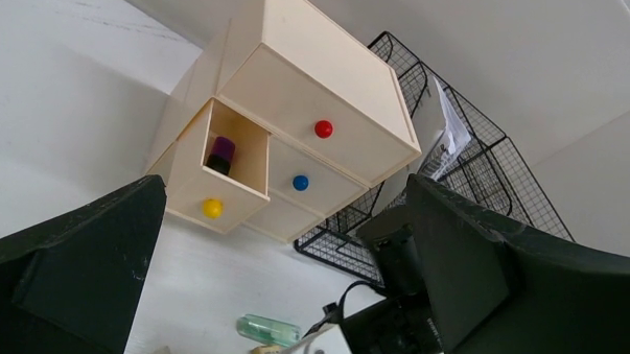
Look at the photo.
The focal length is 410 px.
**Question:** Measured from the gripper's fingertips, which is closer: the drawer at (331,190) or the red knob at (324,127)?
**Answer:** The red knob

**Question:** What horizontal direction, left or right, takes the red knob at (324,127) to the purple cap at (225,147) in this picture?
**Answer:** Left

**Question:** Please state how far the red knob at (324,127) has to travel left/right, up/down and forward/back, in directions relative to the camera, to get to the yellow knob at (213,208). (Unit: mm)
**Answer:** 105 mm left, 75 mm down and 56 mm back

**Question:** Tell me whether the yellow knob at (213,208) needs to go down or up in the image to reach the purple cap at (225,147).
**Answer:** Up

